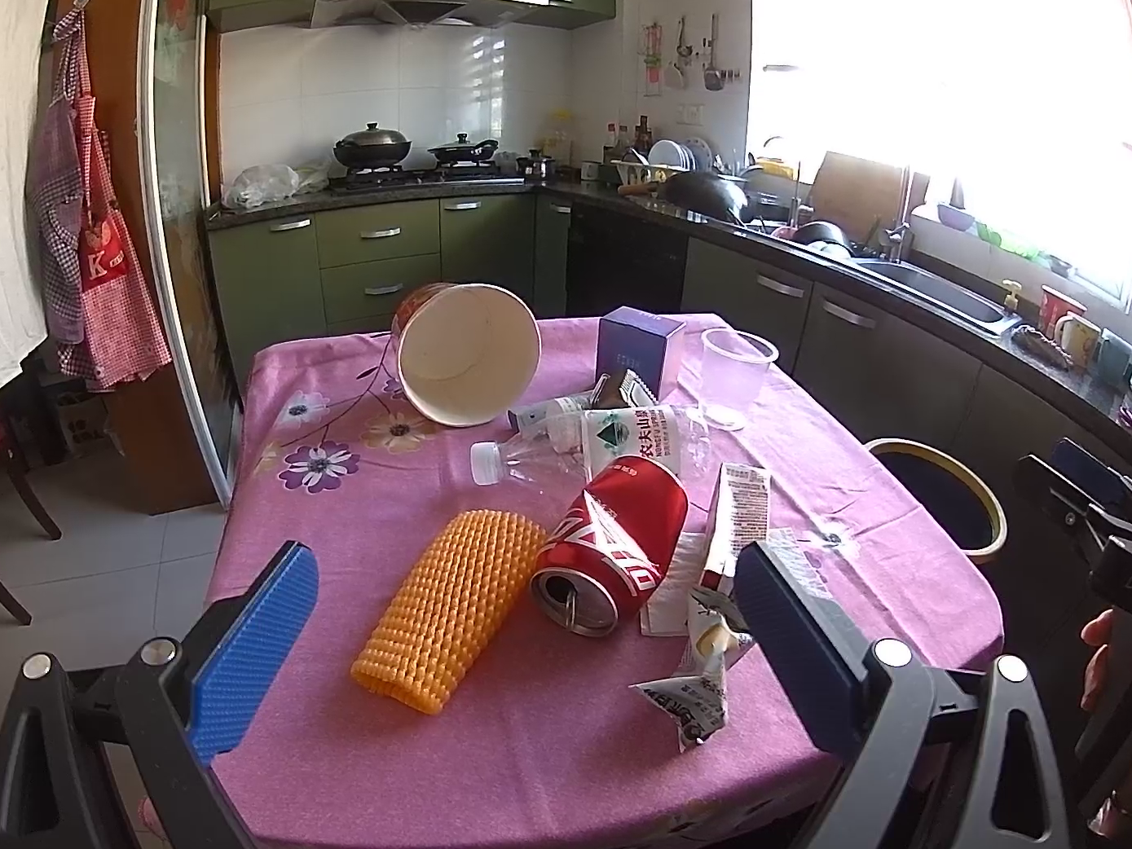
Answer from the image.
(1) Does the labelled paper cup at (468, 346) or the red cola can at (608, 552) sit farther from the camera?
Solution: That's the labelled paper cup.
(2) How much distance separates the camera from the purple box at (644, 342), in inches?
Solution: 19.2 in, roughly.
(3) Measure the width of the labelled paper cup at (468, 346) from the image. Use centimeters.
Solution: I'd say 13.2 cm.
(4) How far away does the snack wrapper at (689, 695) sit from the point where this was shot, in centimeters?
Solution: Approximately 20.5 cm.
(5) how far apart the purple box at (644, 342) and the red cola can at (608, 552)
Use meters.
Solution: I'd say 0.281 m.
